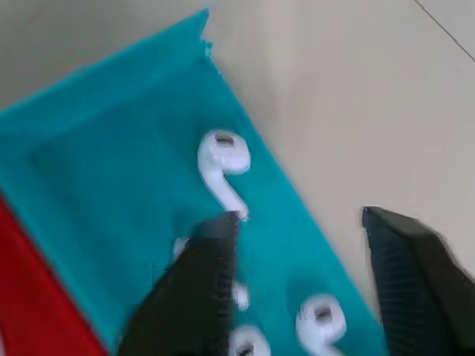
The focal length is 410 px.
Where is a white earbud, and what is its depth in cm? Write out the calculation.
Position in the image: (320, 319)
Endpoints: (300, 340), (342, 335)
Apparent size = sqrt((342 - 300)^2 + (340 - 335)^2) = 42 px
Physical size: about 1.8 cm
Distance = focal length * physical size / apparent size = 410 * 1.8 / 42 = 17.6 cm
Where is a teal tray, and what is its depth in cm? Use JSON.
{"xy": [63, 165], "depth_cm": 15.5}
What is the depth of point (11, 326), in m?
0.149
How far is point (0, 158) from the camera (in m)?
0.135
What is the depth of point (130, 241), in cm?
15.9
